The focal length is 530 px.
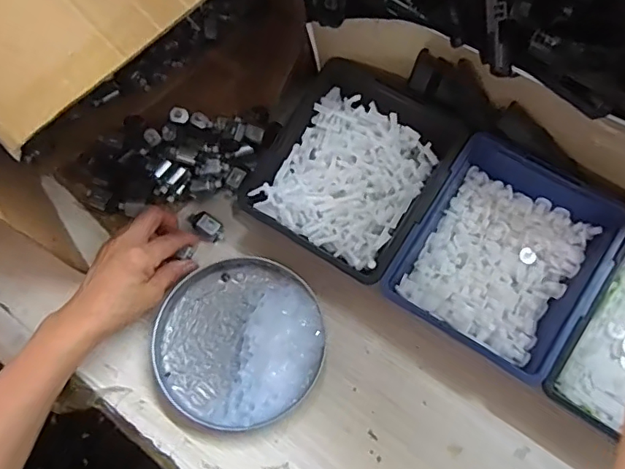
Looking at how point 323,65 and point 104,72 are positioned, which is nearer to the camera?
point 104,72

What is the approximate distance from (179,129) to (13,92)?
0.193 metres

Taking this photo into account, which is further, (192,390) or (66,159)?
(66,159)

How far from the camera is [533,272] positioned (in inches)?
17.85

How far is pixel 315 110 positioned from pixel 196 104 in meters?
0.155

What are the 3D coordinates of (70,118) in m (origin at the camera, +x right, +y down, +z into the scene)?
(-0.244, -0.117, 0.538)

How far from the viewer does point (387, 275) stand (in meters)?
0.434

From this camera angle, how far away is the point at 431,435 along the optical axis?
438mm

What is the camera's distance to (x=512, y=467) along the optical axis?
430 millimetres

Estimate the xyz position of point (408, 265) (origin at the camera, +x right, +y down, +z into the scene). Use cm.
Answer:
(8.4, 2.7, 45.8)

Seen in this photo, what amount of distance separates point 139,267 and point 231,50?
27.9 cm

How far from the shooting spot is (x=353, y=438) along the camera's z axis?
0.439m

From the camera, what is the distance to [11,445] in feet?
1.276

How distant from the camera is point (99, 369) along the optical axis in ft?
1.508

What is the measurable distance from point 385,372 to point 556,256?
0.177 meters

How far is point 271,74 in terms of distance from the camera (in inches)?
21.82

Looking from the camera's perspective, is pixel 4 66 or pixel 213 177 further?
pixel 213 177

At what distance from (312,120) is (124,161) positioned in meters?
0.180

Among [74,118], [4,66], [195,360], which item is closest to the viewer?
[4,66]

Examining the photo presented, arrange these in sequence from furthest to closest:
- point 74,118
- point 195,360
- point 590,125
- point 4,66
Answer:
point 74,118, point 195,360, point 590,125, point 4,66

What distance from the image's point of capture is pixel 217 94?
0.574 metres

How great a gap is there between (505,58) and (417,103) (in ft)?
0.363

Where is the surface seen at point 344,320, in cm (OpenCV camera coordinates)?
(3.0, 8.0, 49.1)
